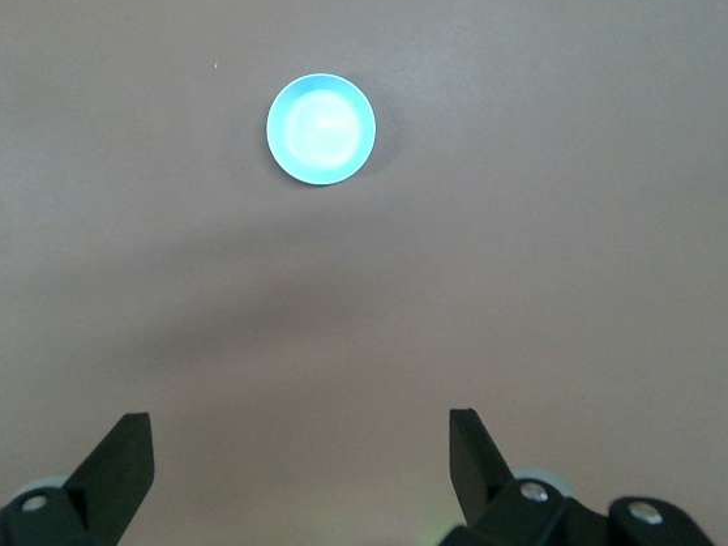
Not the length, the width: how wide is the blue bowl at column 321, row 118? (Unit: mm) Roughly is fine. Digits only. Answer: 124
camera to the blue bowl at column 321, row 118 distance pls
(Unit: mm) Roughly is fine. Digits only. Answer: 592
